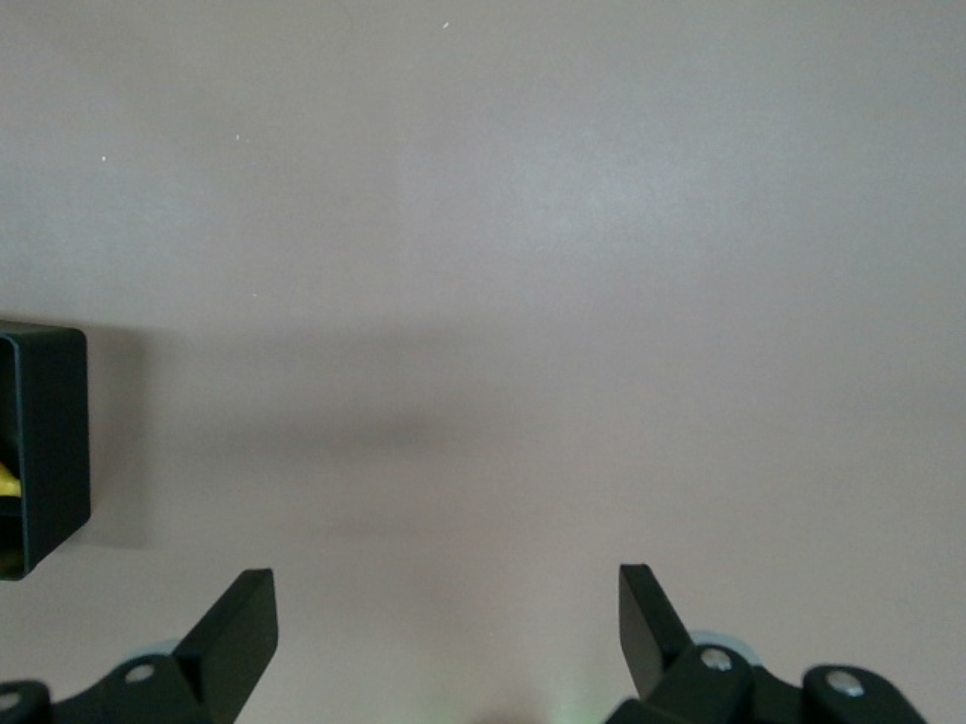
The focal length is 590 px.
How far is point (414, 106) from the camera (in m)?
0.57
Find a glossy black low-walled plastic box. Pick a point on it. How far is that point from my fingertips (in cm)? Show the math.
Where the fingertips would meet: pixel (448, 576), depth ≈ 16.4 cm
Glossy black low-walled plastic box: pixel (46, 441), depth ≈ 55.4 cm
Ahead = object depth - fingertip depth = 55.4 - 16.4 = 39.0 cm
Right of the fingertips ≈ -41.2 cm
Down from the fingertips ≈ 1.4 cm
Distance = sqrt(ahead^2 + right^2 + down^2) = sqrt(39.0^2 + (-41.2)^2 + 1.4^2) = 56.7 cm
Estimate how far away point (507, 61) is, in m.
0.56
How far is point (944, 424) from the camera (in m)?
0.61
